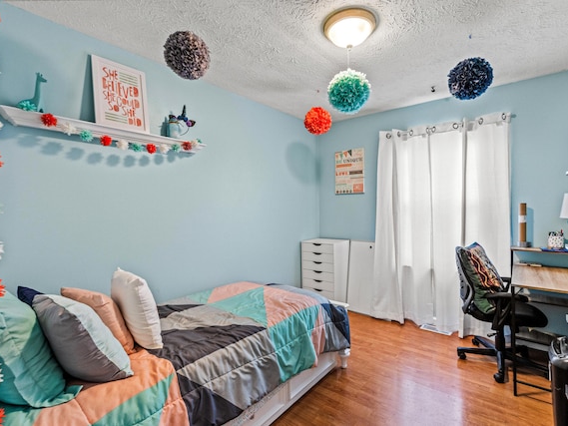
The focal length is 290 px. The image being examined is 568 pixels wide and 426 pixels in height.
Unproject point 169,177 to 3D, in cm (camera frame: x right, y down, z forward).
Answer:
(-99, -31, 260)

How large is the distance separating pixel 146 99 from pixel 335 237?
285 cm

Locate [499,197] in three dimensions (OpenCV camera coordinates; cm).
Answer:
(212, -16, 281)

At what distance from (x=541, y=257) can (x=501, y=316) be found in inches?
37.3

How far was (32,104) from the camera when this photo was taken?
6.13ft

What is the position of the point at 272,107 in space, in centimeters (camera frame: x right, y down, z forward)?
(-14, -128, 357)

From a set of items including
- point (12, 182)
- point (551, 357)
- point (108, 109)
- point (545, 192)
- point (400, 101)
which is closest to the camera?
point (551, 357)

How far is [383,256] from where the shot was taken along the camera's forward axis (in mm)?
3532

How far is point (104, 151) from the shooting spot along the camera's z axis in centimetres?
223

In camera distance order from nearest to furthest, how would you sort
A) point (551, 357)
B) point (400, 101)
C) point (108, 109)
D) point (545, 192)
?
point (551, 357) → point (108, 109) → point (545, 192) → point (400, 101)

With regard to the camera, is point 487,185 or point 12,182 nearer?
point 12,182

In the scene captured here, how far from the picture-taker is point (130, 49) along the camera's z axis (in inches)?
90.9

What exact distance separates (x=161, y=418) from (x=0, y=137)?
1835 mm

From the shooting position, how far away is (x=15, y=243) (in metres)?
1.85

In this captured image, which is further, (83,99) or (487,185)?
(487,185)

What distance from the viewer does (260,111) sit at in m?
3.44

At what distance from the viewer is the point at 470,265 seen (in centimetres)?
233

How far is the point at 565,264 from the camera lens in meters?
2.57

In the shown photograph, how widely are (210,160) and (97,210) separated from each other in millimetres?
1088

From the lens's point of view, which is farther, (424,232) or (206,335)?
(424,232)

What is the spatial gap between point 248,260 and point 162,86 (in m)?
1.89

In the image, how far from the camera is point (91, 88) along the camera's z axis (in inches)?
84.6

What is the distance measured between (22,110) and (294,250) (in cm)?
294
